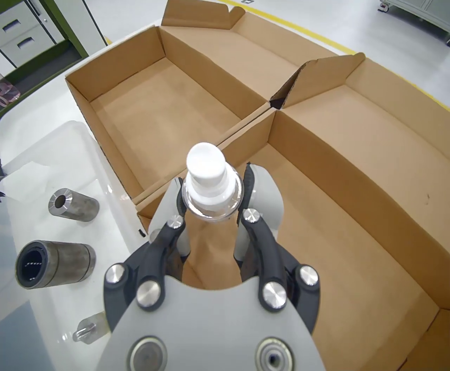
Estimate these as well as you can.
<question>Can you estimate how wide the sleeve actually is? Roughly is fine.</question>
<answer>4 cm</answer>
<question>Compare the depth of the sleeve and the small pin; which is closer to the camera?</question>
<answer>the small pin</answer>
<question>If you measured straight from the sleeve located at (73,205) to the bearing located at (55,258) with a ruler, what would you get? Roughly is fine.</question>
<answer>7 cm</answer>
